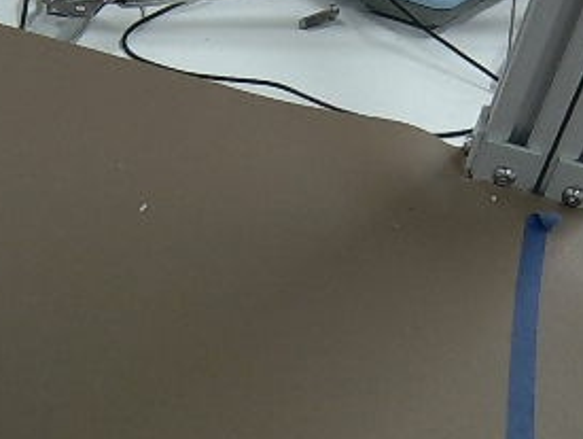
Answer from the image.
### How far is the point at (520, 325) beyond the point at (257, 397) as seen from the camera?
[A] 3.5 centimetres [B] 5.5 centimetres [C] 2.2 centimetres
[B] 5.5 centimetres

### Any idea how far the point at (246, 331) is from the point at (403, 102)?
[A] 87.9 centimetres [B] 41.0 centimetres
[B] 41.0 centimetres

### Estimate how far from the lens the point at (331, 202) is.
[A] 10.9 centimetres [B] 42.8 centimetres [C] 21.6 centimetres [D] 84.6 centimetres
[B] 42.8 centimetres

### How much farther than the point at (246, 331) is the point at (507, 174) from the camera?
[A] 9.0 centimetres [B] 61.0 centimetres [C] 17.0 centimetres [D] 32.2 centimetres
[A] 9.0 centimetres

